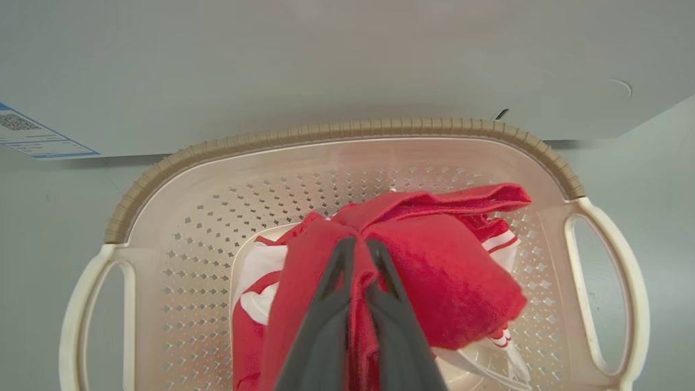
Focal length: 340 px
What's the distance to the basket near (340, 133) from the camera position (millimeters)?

204 mm

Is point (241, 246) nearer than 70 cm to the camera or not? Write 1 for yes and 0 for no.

1

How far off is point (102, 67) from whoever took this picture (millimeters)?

190 mm

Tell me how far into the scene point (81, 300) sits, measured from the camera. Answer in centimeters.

16.8 cm

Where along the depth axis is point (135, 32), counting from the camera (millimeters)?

165 mm

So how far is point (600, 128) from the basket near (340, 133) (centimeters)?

26.3 cm

